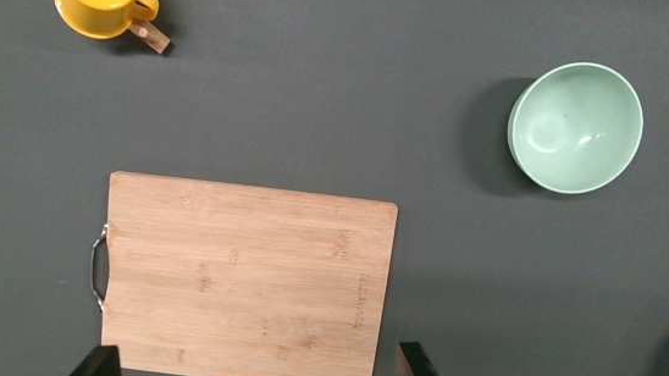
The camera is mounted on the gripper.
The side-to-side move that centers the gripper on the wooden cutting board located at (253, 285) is 3 cm to the left.
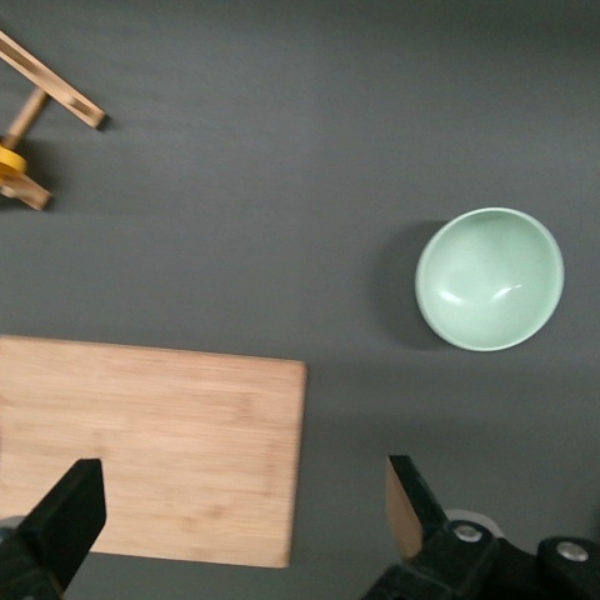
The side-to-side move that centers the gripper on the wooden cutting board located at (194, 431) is 8 cm to the left.
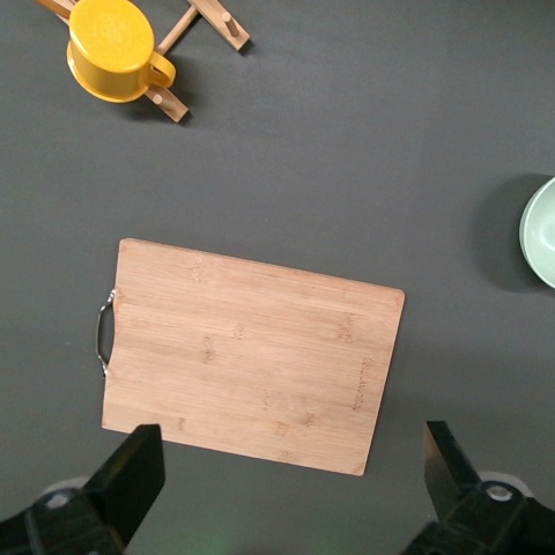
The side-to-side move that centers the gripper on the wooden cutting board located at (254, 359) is 7 cm to the left.
